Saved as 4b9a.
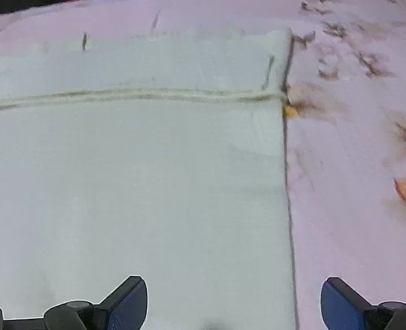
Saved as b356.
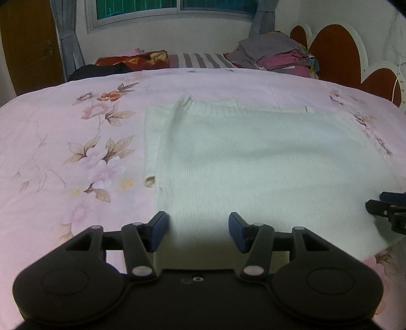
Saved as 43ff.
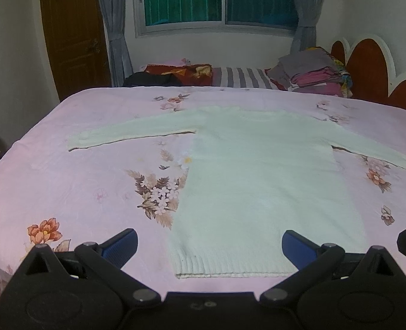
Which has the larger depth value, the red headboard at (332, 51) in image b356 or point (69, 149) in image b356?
red headboard at (332, 51) in image b356
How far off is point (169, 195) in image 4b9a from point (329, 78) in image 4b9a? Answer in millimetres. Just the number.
223
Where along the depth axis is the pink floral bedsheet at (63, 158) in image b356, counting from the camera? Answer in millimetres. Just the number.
214
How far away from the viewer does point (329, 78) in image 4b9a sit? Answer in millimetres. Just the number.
420
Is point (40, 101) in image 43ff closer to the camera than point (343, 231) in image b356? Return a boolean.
False
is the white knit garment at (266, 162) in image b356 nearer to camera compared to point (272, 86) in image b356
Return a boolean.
True
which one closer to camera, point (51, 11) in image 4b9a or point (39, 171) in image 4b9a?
point (39, 171) in image 4b9a
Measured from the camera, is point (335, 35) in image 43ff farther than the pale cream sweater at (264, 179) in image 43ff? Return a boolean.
True
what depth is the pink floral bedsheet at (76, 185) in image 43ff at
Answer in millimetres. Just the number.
457
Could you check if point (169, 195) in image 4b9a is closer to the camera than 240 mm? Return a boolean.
False
